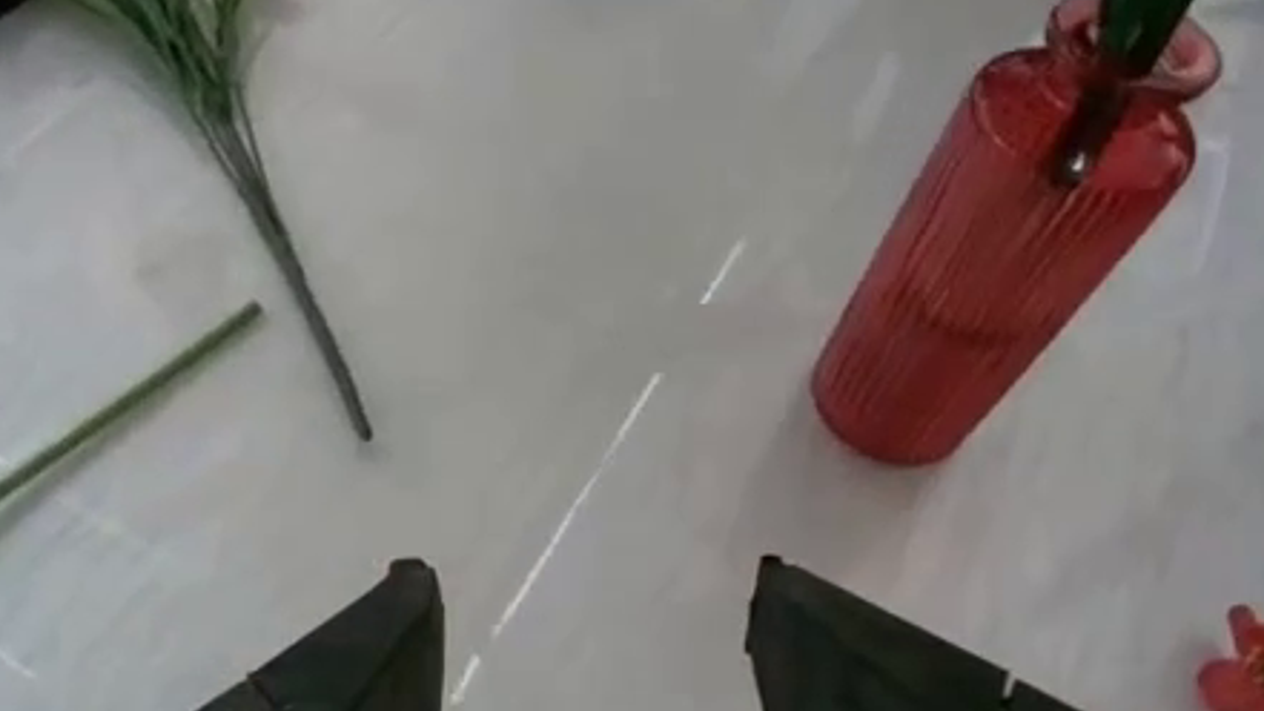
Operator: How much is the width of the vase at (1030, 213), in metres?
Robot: 0.051 m
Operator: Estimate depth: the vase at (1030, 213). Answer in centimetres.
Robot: 21.0 cm
